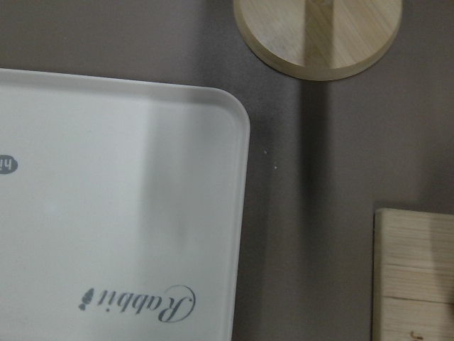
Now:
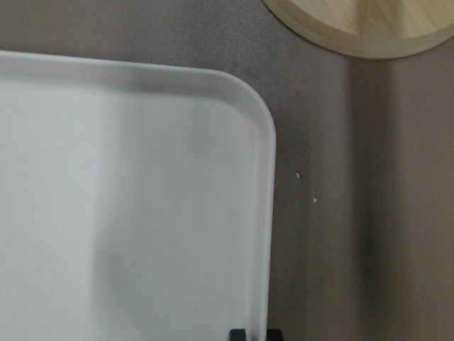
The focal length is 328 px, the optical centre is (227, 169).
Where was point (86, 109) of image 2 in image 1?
[138, 111]
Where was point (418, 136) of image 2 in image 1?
[344, 129]
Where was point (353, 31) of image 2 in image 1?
[301, 64]
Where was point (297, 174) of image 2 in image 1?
[265, 151]
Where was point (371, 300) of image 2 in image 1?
[308, 228]
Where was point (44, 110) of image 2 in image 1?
[113, 111]
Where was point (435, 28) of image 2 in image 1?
[354, 62]
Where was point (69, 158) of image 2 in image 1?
[128, 140]
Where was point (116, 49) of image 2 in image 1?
[157, 75]
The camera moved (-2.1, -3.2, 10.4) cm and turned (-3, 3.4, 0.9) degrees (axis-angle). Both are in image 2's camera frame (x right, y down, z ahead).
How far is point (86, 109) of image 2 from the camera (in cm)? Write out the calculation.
Same point in image 1: (138, 111)
Lens distortion: small
Corrected for the turn = (138, 111) rotated by (3, -3.4, -0.9) degrees = (115, 93)
Disparity in x = 115 − 86 = 29 px
Pixels from centre = 115 − 227 = -112 px
Depth = (focal length × move right − pixels from centre × move ahead) ÷ disparity = (328 × (-2.1) − (-112) × 10.4) ÷ 29 = (-688.8 − (-1164.8)) ÷ 29 = 476 ÷ 29 = 16.4 cm
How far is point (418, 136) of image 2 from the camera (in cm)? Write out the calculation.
Same point in image 1: (344, 129)
Lens distortion: small
Corrected for the turn = (344, 129) rotated by (3, -3.4, -0.9) degrees = (323, 111)
Disparity in x = 323 − 418 = -95 px
Pixels from centre = 323 − 227 = 96 px
Depth = (focal length × move right − pixels from centre × move ahead) ÷ disparity = (328 × (-2.1) − 96 × 10.4) ÷ (-95) = (-688.8 − 998.4) ÷ (-95) = -1687.2 ÷ (-95) = 17.8 cm
